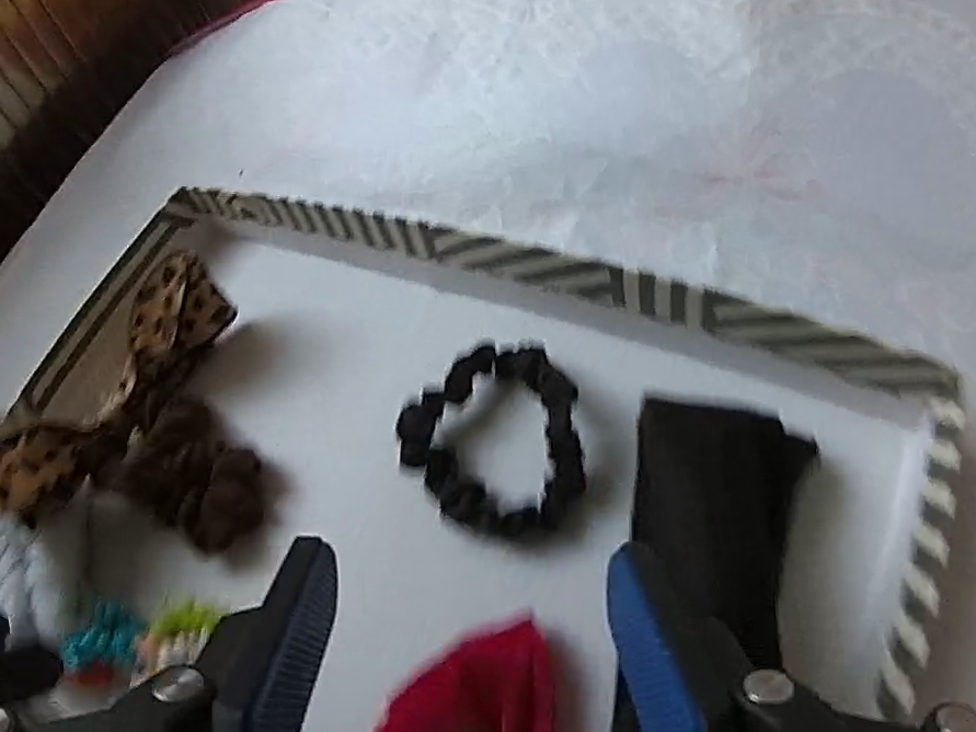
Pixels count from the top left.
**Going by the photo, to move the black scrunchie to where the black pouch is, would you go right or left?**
right

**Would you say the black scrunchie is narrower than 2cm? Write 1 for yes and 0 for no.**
0

